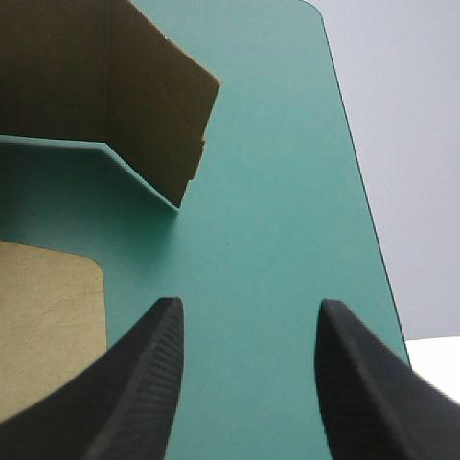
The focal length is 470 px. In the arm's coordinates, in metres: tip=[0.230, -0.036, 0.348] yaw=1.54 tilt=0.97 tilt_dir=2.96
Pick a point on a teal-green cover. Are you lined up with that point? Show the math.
Teal-green cover: pixel (270, 235)
Going straight down, the gripper lands at: (164, 450)
Gap right in the picture ≈ 0.076 m
Gap up in the picture ≈ 0.177 m
Picture right, in the arm's axes = (cos(yaw), sin(yaw)) = (cos(1.54), sin(1.54)) = (0.031, 1.000)
Picture up, in the arm's axes = (-sin(yaw), cos(yaw)) = (-1.000, 0.031)
Move = gap right × picture right + gap up × picture up = 0.076 × (0.031, 1.000) + 0.177 × (-1.000, 0.031) = (-0.175, 0.081) m
New position = tip + move = (0.230, -0.036) + (-0.175, 0.081) = (0.055, 0.045) m
Distance to move = √((-0.175)² + 0.081²) = 0.193 m
Lined up (within 0.02 m)? 0.193 ≥ 0.02, so no
